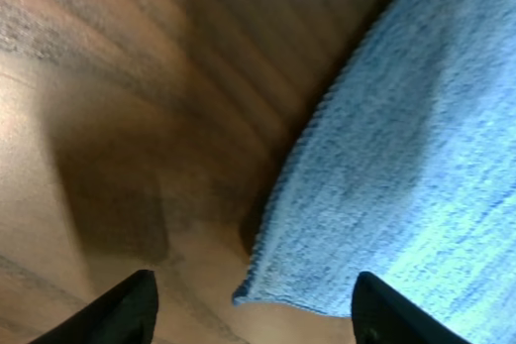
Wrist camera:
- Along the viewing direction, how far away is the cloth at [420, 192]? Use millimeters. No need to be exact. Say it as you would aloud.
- One hundred thirty-five millimetres
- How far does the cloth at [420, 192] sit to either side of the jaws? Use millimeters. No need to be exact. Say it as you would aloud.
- Seventy-two millimetres to the right
